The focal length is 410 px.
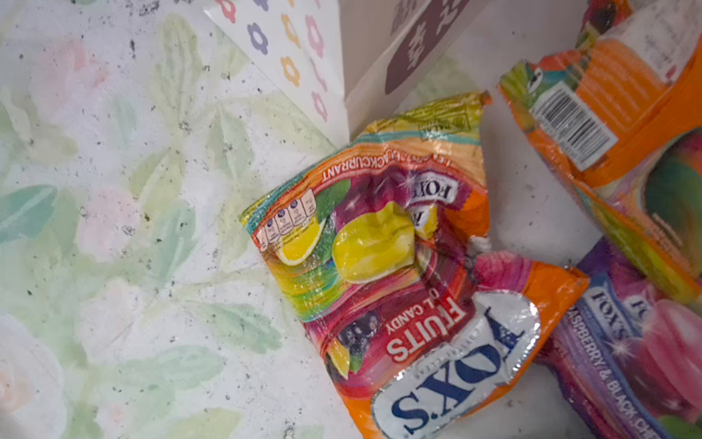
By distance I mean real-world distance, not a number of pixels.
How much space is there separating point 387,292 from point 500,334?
0.186 feet

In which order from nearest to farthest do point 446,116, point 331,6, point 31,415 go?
point 331,6 < point 446,116 < point 31,415

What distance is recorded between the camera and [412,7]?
177mm

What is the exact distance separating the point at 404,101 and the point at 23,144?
21.0 centimetres

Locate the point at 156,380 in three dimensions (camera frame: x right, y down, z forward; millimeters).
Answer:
(-106, 82, 211)

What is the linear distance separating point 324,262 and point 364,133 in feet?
0.20

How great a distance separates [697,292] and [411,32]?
16.9 centimetres

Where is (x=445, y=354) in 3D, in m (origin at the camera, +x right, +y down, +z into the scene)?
(0.043, 0.059, 0.182)

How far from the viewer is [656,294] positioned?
0.643 ft

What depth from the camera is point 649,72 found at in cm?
17.6

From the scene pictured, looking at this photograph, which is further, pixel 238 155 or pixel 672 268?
pixel 238 155

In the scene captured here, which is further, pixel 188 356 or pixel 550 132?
pixel 188 356

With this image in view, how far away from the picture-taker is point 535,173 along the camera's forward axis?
9.22 inches

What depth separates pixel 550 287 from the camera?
0.18m

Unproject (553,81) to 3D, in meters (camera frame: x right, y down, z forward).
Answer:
(0.085, -0.052, 0.189)

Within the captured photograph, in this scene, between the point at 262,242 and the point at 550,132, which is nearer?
the point at 550,132

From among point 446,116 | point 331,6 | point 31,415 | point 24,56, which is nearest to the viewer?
point 331,6

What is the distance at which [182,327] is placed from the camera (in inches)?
8.51

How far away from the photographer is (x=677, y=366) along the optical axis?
7.34 inches

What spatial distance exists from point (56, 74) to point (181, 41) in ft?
0.23

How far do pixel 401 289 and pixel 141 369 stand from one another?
0.15 metres

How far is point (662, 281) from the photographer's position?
0.19 metres

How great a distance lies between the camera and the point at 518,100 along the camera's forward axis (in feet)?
0.66
